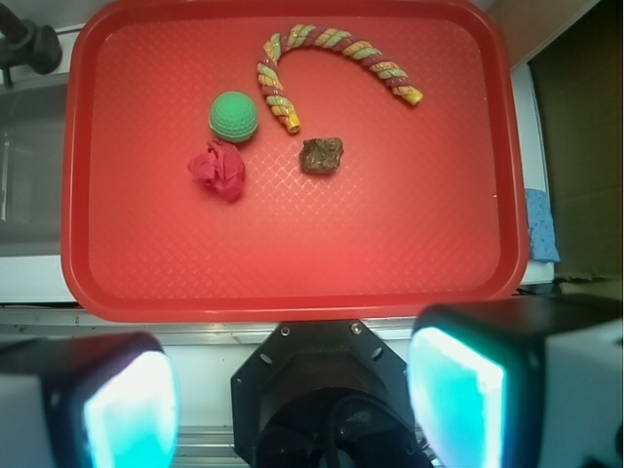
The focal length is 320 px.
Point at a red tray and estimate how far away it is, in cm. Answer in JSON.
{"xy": [292, 263], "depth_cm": 27.6}
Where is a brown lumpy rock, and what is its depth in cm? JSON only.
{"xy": [322, 154], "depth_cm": 26.1}
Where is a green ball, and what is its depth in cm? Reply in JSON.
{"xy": [234, 117], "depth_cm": 25.0}
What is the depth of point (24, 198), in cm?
28.3
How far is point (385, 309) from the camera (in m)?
0.264
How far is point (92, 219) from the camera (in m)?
0.275
